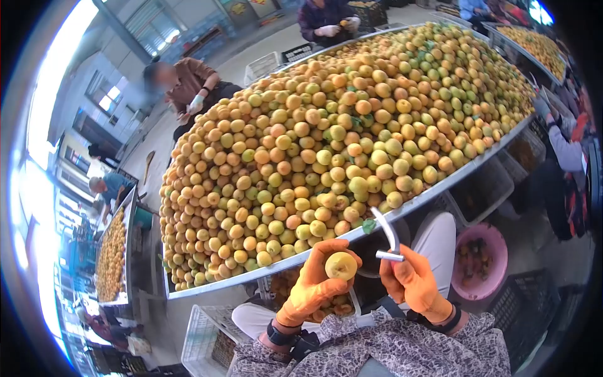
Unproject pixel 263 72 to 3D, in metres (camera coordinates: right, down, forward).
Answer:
(-0.467, -1.192, 1.684)

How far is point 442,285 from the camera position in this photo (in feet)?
1.132

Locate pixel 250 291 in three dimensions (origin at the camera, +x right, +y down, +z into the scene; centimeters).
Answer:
(-30.7, 54.3, 87.7)

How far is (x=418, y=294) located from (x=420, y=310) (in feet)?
0.097

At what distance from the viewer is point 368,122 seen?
1.710 feet

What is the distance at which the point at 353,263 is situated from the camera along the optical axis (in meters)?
0.253

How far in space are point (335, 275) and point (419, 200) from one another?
33.3 cm

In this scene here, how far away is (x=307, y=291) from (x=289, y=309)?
0.059m

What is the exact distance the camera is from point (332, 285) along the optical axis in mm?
233

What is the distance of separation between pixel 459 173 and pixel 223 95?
1.470 m

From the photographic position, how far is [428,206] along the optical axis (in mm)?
810

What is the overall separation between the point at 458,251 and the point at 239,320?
0.929 meters

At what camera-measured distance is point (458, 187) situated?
25.11 inches

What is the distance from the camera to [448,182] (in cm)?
42.7

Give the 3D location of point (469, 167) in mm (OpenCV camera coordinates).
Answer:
(465, -60, 411)

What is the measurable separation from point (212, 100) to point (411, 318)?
1.604 meters

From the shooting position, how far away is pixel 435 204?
29.82 inches

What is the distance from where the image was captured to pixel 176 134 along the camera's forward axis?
1.129 m
